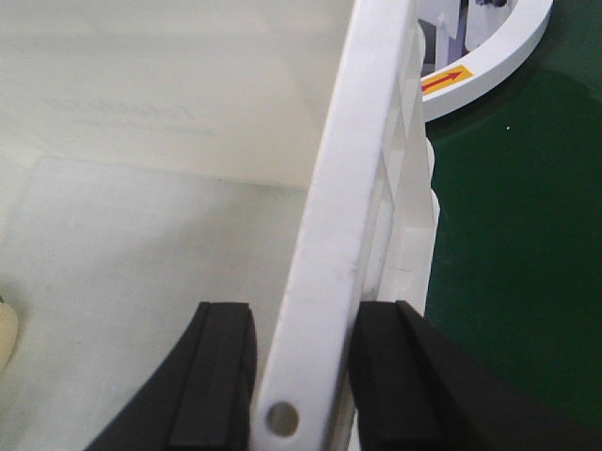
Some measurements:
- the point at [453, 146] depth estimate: 51.6 cm
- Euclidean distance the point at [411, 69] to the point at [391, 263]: 13.0 cm
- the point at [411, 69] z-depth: 15.7 cm
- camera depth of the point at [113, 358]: 35.6 cm
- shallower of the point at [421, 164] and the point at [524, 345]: The point at [421, 164]
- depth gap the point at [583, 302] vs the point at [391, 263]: 13.1 cm
